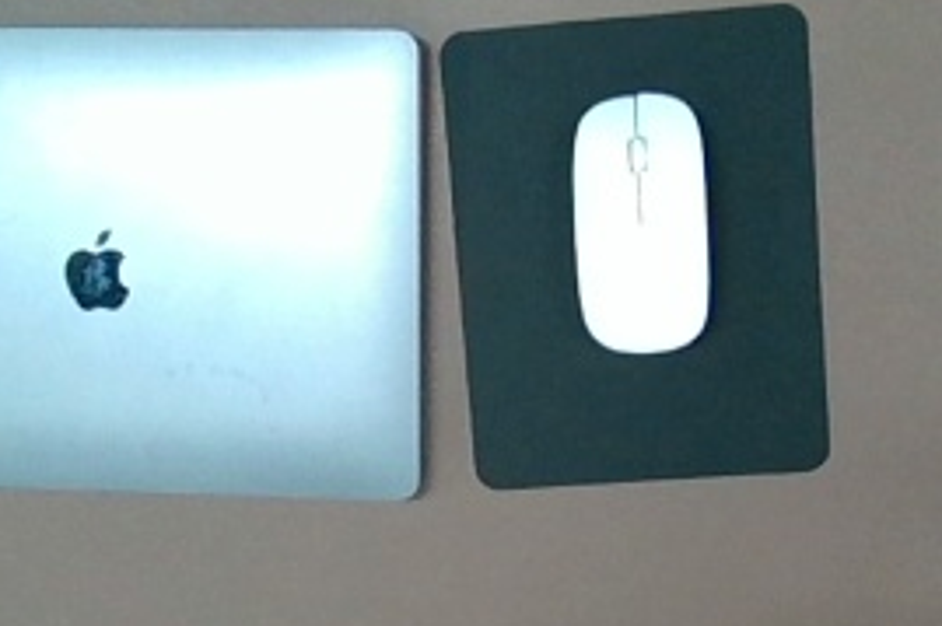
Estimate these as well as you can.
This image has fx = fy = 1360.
Edge to edge, the white mouse seen at x=642, y=155 spans 5.9cm.
Tip to tip, the white mouse seen at x=642, y=155 measures about 11.2cm.
